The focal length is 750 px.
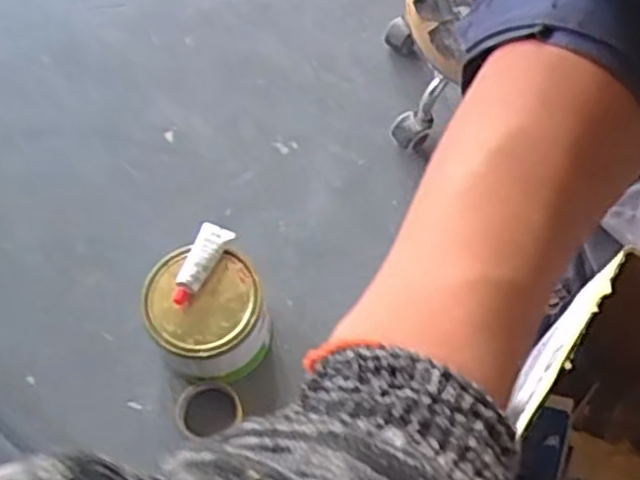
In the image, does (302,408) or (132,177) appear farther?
(132,177)

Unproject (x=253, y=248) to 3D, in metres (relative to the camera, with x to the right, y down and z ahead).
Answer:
(-0.101, 0.012, 1.141)

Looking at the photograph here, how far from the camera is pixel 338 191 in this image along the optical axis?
3.992 feet

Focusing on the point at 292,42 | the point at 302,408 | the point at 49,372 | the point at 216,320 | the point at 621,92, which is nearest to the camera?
the point at 302,408

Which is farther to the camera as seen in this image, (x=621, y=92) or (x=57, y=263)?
(x=57, y=263)

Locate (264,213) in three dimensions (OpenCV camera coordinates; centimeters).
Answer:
(-8.8, -4.2, 119.3)

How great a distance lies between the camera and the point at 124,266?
46.86 inches

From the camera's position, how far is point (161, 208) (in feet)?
3.998

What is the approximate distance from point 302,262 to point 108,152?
0.401m

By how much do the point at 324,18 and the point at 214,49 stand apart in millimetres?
215

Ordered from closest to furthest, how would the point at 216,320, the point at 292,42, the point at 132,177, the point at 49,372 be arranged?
the point at 216,320 < the point at 49,372 < the point at 132,177 < the point at 292,42

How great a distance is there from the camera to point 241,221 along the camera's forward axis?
1178 mm

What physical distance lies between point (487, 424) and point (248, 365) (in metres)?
0.902

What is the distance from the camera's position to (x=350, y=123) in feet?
4.080

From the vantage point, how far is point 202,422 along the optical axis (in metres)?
1.073

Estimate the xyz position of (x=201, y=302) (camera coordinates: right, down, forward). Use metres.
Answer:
(-0.156, 0.082, 0.990)

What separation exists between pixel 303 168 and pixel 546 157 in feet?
3.226

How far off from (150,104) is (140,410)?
543mm

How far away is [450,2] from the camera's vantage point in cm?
113.5

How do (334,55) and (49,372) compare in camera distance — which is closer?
(49,372)

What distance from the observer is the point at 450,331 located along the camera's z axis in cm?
21.5

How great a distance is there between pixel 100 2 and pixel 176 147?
37.3 cm

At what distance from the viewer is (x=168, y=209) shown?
3.993ft
